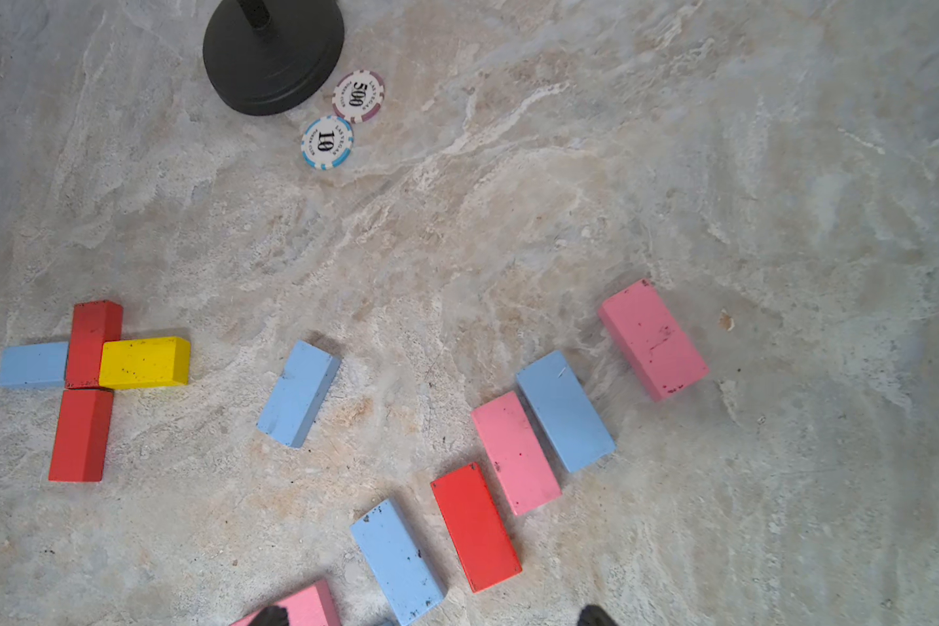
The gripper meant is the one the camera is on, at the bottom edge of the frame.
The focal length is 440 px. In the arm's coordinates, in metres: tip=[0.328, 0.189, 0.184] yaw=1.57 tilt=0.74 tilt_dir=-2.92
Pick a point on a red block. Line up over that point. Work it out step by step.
Red block: pixel (482, 544)
Spot straight below the gripper: (488, 544)
Error right in the image ≈ -0.003 m
Error up in the image ≈ 0.000 m
Image right, in the arm's axes = (cos(yaw), sin(yaw)) = (cos(1.57), sin(1.57)) = (0.001, 1.000)
Image up, in the arm's axes = (-sin(yaw), cos(yaw)) = (-1.000, 0.001)
Move = error right × image right + error up × image up = -0.003 × (0.001, 1.000) + 0.000 × (-1.000, 0.001) = (0.000, -0.003) m
Target = tip + move = (0.328, 0.189) + (0.000, -0.003) = (0.328, 0.186) m
Distance to move = √(0.000² + (-0.003)²) = 0.003 m
Lined up before the move (within 0.02 m)? 0.003 < 0.02, so yes
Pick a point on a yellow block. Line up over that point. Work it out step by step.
Yellow block: pixel (137, 361)
Spot straight below the gripper: (488, 544)
Error right in the image ≈ -0.241 m
Error up in the image ≈ 0.108 m
Image right, in the arm's axes = (cos(yaw), sin(yaw)) = (cos(1.57), sin(1.57)) = (0.001, 1.000)
Image up, in the arm's axes = (-sin(yaw), cos(yaw)) = (-1.000, 0.001)
Move = error right × image right + error up × image up = -0.241 × (0.001, 1.000) + 0.108 × (-1.000, 0.001) = (-0.108, -0.241) m
Target = tip + move = (0.328, 0.189) + (-0.108, -0.241) = (0.220, -0.052) m
Distance to move = √((-0.108)² + (-0.241)²) = 0.264 m
Lined up before the move (within 0.02 m)? 0.264 ≥ 0.02, so no
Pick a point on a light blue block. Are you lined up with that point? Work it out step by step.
Light blue block: pixel (299, 391)
Spot straight below the gripper: (488, 544)
Error right in the image ≈ -0.116 m
Error up in the image ≈ 0.083 m
Image right, in the arm's axes = (cos(yaw), sin(yaw)) = (cos(1.57), sin(1.57)) = (0.001, 1.000)
Image up, in the arm's axes = (-sin(yaw), cos(yaw)) = (-1.000, 0.001)
Move = error right × image right + error up × image up = -0.116 × (0.001, 1.000) + 0.083 × (-1.000, 0.001) = (-0.083, -0.116) m
Target = tip + move = (0.328, 0.189) + (-0.083, -0.116) = (0.245, 0.073) m
Distance to move = √((-0.083)² + (-0.116)²) = 0.143 m
Lined up (within 0.02 m)? 0.143 ≥ 0.02, so no
